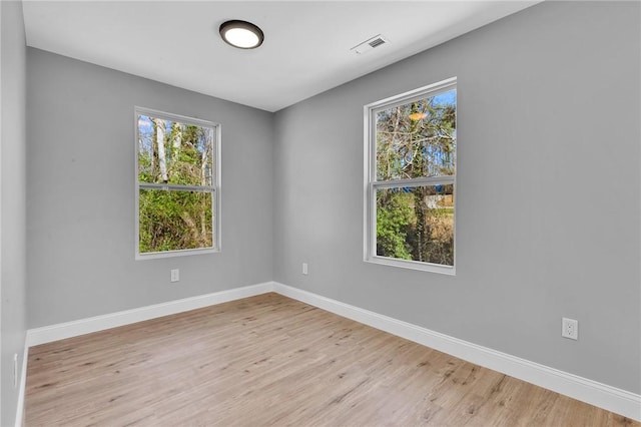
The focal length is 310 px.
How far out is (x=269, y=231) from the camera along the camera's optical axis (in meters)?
4.42

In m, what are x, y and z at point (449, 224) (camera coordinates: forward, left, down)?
(2.63, -1.08, 0.09)

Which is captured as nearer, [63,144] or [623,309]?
[623,309]

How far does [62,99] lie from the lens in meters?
2.80

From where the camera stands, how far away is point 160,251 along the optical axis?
3436 millimetres

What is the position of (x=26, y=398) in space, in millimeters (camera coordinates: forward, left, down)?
(1904, 1788, 1124)

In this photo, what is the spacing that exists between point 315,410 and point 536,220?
6.13ft

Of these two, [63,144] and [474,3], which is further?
[63,144]

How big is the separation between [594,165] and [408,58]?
5.53 feet

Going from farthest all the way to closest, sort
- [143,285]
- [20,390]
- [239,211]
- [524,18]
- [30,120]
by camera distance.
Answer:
[239,211], [143,285], [30,120], [524,18], [20,390]

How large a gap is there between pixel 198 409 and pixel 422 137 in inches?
104

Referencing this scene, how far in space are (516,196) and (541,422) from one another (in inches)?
53.6

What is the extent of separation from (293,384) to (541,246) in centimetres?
189

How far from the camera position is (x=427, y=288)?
8.86ft

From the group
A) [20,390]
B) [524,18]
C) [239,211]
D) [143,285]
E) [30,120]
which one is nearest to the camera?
[20,390]

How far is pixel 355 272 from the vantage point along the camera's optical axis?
10.9 feet

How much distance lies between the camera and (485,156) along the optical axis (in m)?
2.36

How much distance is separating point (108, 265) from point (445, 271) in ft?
10.3

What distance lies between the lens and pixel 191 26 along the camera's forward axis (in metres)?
2.36

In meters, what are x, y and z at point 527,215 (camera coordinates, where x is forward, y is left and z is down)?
(2.15, -1.42, 0.01)

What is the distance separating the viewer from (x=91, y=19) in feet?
7.52

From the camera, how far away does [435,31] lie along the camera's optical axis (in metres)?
2.42

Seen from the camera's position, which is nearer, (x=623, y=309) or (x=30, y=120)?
(x=623, y=309)
